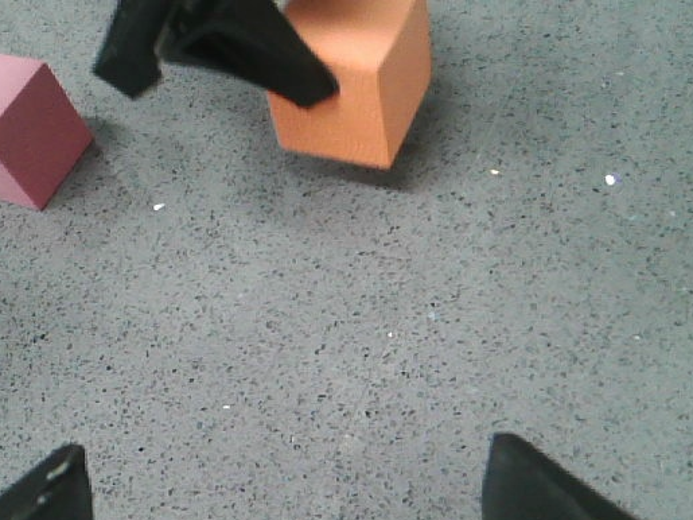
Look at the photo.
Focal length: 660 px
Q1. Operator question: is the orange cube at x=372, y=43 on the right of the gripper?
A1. Yes.

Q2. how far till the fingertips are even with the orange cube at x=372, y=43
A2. 199 mm.

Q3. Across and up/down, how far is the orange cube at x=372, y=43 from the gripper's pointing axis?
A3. 32 mm right, then 76 mm up.

